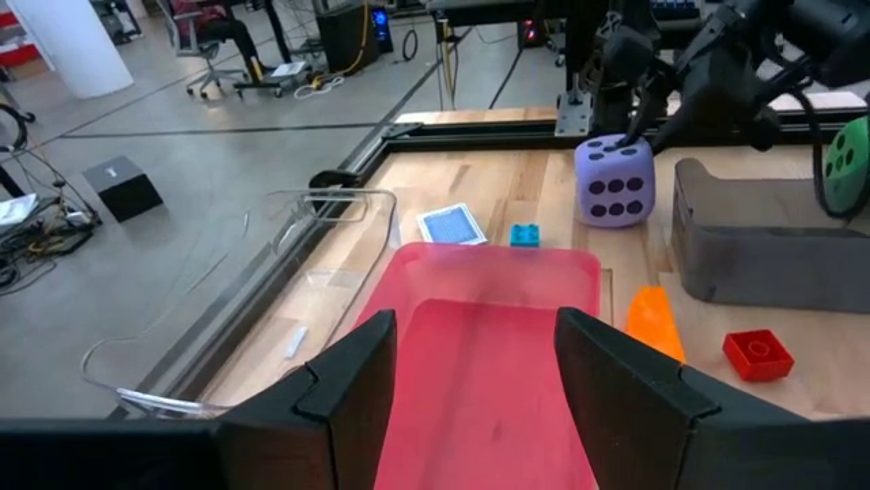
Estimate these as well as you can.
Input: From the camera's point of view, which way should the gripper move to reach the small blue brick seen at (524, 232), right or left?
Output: Right.
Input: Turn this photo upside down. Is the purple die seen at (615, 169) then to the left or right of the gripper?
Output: Left.
